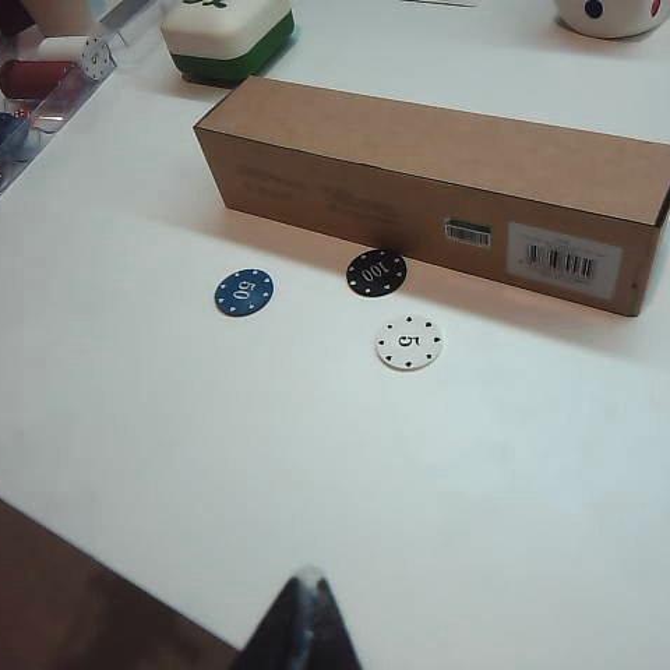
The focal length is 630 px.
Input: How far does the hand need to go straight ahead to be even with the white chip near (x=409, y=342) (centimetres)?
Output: 24.7 centimetres.
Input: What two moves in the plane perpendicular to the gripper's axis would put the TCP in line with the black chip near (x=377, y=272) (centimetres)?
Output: Right: 0.9 centimetres, then down: 9.6 centimetres.
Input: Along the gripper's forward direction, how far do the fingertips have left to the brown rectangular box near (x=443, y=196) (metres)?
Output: 0.281 metres.
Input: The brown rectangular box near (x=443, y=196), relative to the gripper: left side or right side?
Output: Right.
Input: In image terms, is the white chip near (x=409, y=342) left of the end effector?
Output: No.
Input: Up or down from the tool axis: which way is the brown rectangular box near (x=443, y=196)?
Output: Down.
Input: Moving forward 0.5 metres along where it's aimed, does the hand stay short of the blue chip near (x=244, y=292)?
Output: No.
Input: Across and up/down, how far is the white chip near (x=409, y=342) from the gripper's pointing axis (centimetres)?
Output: Right: 2.9 centimetres, then down: 11.4 centimetres.
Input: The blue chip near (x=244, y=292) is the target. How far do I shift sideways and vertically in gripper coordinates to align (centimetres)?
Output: Left: 7.6 centimetres, then down: 11.1 centimetres.
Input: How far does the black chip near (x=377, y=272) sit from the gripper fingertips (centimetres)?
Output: 31.7 centimetres.
